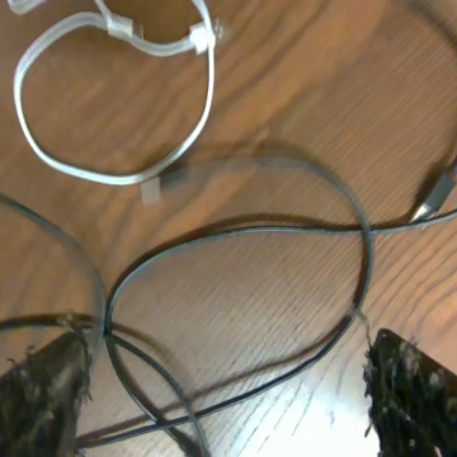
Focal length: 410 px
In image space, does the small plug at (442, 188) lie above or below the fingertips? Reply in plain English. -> The small plug at (442, 188) appears above the fingertips in the image.
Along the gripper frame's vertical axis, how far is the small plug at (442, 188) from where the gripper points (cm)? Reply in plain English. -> It's 2.4 cm down.
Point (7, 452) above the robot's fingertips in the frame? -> No.
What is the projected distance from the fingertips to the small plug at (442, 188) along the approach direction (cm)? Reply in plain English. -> Looks like 20.1 cm.
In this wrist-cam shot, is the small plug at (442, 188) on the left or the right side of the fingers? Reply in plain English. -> Hmm, right.
